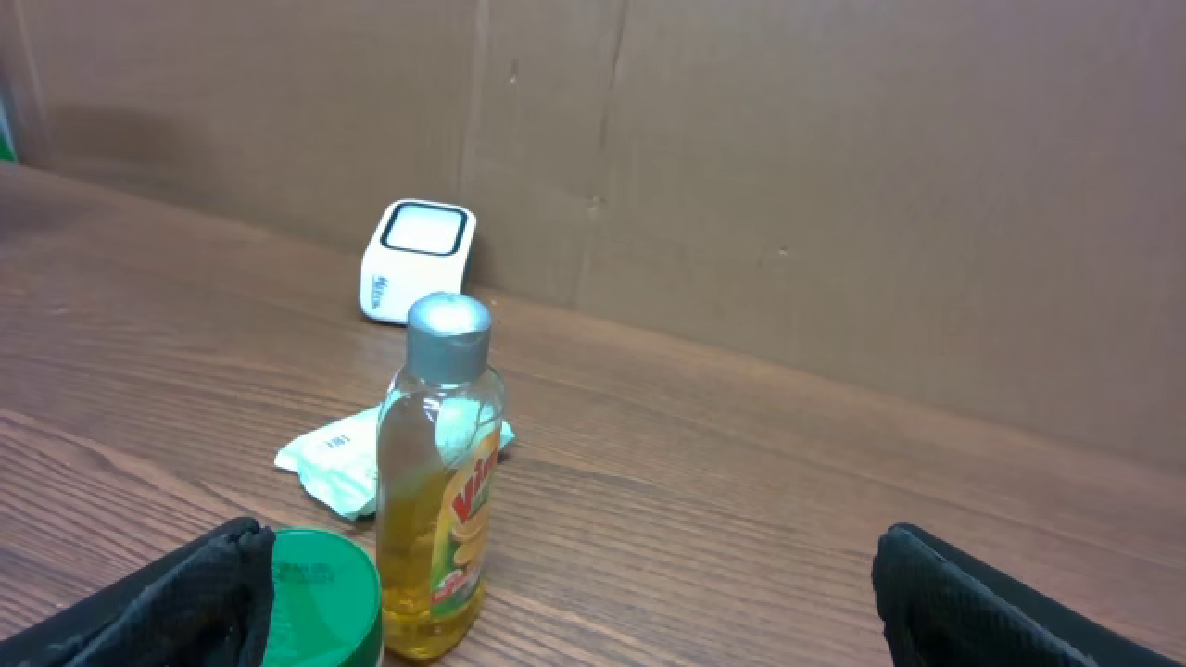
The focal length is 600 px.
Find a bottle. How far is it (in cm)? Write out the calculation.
Pixel: (447, 395)
Endpoints: (379, 470), (489, 482)
Size in pixels = sqrt((489 - 379)**2 + (482 - 470)**2) = 111 px
Actual size ~ 4.3 cm
Distance = focal length * actual size / size in pixels = 600 * 4.3 / 111 = 23.2 cm
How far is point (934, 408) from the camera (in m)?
0.584
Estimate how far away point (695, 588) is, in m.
0.332
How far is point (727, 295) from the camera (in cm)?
61.2
